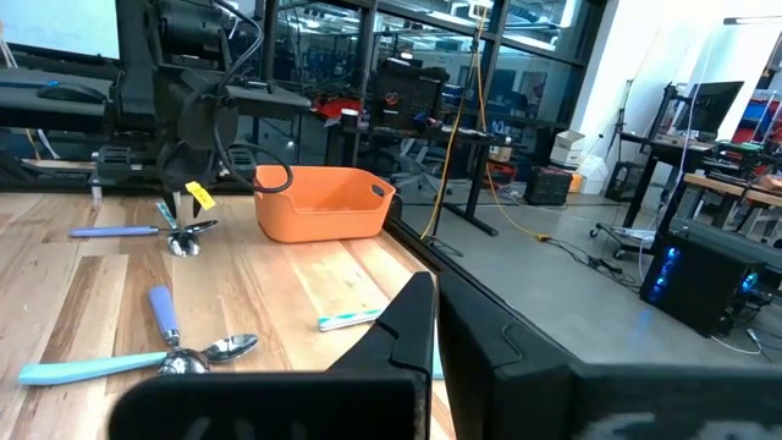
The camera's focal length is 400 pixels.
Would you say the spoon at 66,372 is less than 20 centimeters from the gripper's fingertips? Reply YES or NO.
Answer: NO.
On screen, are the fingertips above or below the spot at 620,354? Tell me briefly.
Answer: The fingertips appear above the spot at 620,354 in the frame.
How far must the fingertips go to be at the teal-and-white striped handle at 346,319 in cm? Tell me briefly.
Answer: About 31 centimeters from the teal-and-white striped handle at 346,319.
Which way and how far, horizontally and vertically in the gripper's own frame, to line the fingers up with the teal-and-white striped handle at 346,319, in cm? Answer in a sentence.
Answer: The in-plane displacement from the gripper axis to the teal-and-white striped handle at 346,319 amounts to 6 centimeters to the left and 18 centimeters down.
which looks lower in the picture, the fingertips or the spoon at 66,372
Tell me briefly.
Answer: The spoon at 66,372 is lower in the picture.
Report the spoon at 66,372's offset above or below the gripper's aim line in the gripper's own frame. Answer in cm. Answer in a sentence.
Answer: For the arm to point straight at the spoon at 66,372, its up/down shift in the gripper frame is 14 centimeters down.
